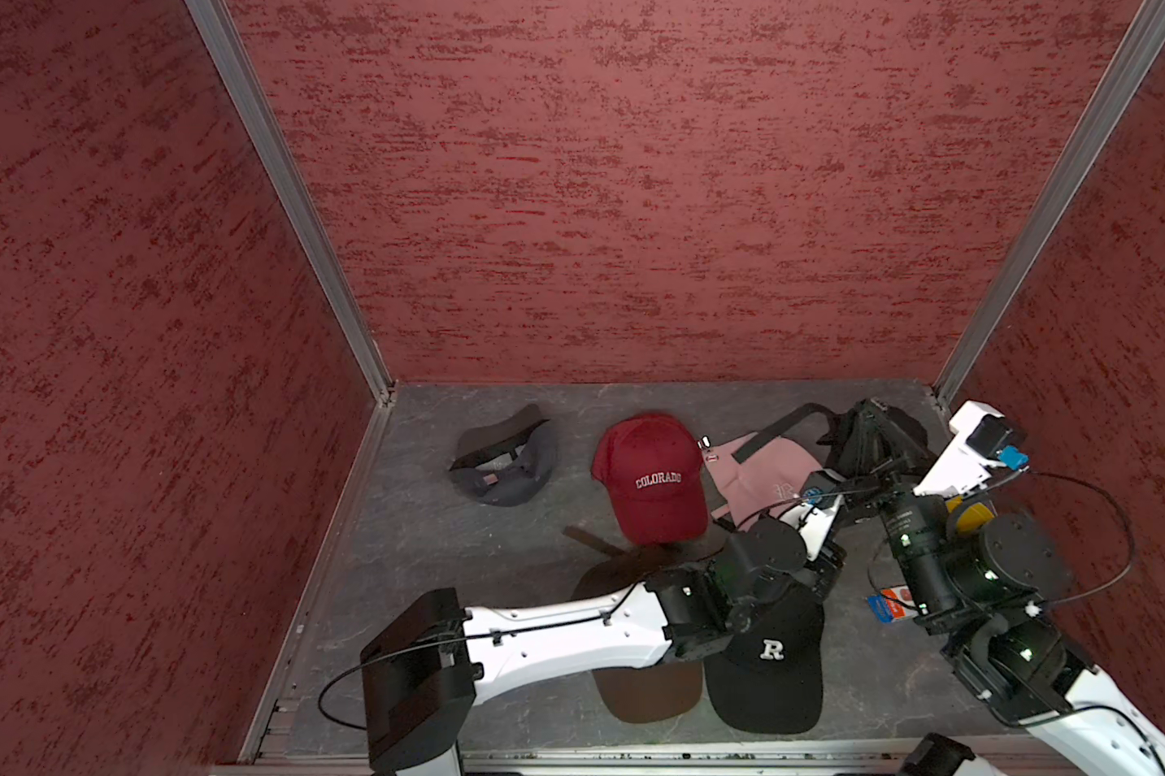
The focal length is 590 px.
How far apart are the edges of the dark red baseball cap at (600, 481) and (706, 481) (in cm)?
19.0
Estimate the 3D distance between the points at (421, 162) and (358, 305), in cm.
33.4
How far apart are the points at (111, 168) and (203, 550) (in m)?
0.450
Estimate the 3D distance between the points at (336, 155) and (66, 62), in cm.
34.2
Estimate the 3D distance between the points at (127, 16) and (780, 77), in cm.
77.3
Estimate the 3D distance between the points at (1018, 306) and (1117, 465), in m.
0.350
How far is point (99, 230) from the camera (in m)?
0.610
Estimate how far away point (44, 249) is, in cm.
55.6
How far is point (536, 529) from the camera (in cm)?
101.7
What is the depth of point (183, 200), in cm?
72.5
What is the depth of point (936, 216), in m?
0.974
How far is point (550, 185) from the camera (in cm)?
92.6
